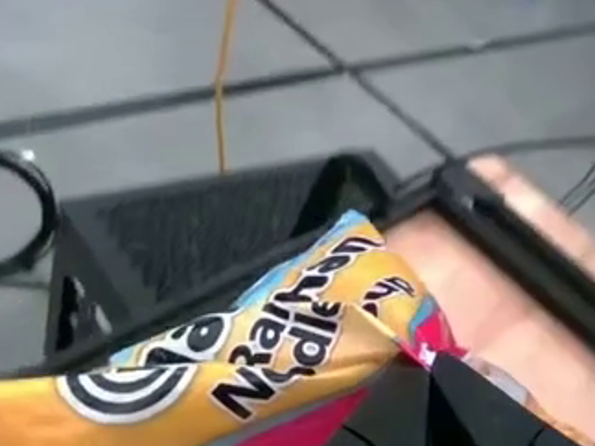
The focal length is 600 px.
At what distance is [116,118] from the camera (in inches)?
76.36

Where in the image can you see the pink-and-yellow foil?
(210, 380)

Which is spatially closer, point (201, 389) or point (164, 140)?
point (201, 389)

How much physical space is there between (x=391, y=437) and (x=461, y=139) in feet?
8.263

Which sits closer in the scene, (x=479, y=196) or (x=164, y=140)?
(x=479, y=196)

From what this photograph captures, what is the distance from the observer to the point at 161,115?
2.023m

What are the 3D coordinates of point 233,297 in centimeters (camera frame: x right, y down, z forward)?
(-4.1, 5.0, 39.7)

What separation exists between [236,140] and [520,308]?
1.606m

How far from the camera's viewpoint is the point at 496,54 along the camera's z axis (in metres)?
3.352

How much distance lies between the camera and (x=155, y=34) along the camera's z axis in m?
2.376

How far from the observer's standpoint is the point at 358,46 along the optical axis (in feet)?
9.239

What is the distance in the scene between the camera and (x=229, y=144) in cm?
198.4

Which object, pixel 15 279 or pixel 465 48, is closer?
pixel 15 279

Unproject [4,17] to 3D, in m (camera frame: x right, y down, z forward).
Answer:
(-0.957, -0.673, 2.129)

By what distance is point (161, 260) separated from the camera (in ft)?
2.464

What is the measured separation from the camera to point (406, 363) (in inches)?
3.78

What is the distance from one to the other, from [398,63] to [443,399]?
2861 millimetres

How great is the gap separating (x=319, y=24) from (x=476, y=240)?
249.1cm
